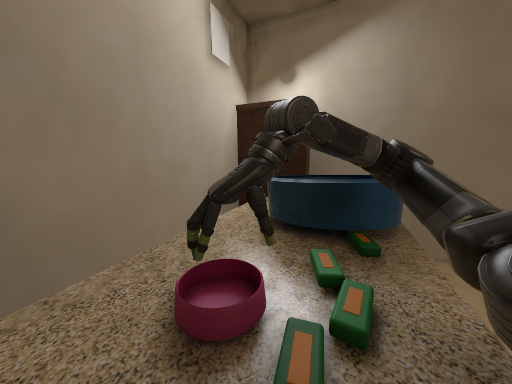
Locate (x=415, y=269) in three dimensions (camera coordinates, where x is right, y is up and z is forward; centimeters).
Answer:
(39.2, -19.0, 50.7)

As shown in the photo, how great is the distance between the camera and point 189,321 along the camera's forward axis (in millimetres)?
316

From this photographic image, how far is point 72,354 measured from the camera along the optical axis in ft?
0.97

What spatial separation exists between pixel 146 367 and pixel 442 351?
414 mm

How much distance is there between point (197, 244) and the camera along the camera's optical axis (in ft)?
0.97

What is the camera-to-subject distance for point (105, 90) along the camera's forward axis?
1.06 metres

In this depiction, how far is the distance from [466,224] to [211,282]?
441mm

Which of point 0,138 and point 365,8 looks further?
point 365,8

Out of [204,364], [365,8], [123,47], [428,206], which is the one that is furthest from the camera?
[365,8]

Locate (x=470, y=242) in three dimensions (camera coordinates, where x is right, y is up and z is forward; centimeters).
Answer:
(24.7, -5.8, 23.7)

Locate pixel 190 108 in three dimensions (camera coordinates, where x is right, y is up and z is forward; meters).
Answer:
(-0.517, 0.659, 1.629)

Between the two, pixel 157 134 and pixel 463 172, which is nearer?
pixel 157 134

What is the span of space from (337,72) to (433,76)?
80.4 centimetres

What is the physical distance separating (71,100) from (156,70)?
1.878ft

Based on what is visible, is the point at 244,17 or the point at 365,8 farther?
the point at 244,17

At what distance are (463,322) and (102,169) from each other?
1.39 m

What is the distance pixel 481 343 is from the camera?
0.31 metres

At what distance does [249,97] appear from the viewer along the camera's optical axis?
98.25 inches

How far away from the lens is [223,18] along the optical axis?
6.259 ft

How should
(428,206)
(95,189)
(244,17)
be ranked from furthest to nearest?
1. (244,17)
2. (95,189)
3. (428,206)

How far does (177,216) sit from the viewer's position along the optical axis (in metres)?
1.57

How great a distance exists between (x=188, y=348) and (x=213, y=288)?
0.442 ft

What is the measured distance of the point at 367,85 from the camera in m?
2.00
